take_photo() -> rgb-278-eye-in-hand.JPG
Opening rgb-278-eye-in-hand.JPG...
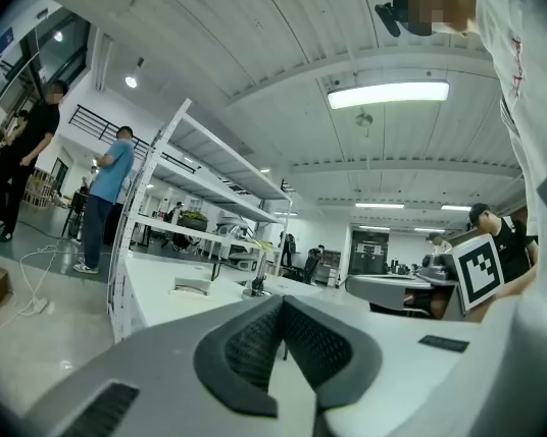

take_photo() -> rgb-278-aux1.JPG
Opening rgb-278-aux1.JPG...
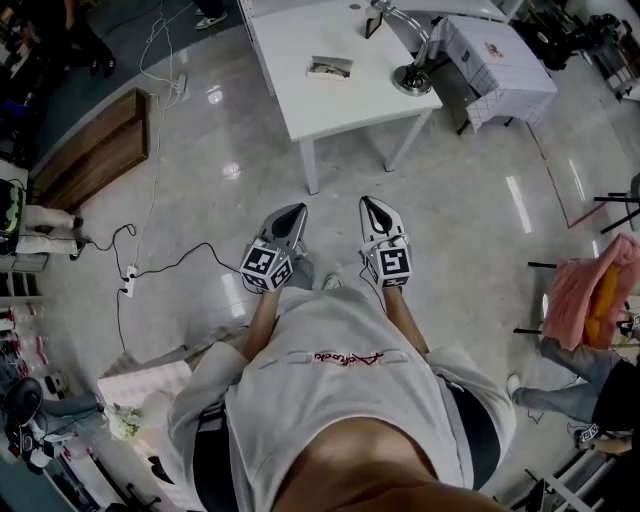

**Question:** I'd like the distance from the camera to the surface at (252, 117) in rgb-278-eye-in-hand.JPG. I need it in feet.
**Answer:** 7.1 feet

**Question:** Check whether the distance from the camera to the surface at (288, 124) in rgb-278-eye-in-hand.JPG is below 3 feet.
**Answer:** no

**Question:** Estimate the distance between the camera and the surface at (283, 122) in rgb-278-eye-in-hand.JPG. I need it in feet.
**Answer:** 7.1 feet

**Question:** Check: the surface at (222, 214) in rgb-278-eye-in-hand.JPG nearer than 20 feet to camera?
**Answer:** yes

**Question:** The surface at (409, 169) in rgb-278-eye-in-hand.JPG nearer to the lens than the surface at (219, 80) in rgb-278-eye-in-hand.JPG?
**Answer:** no

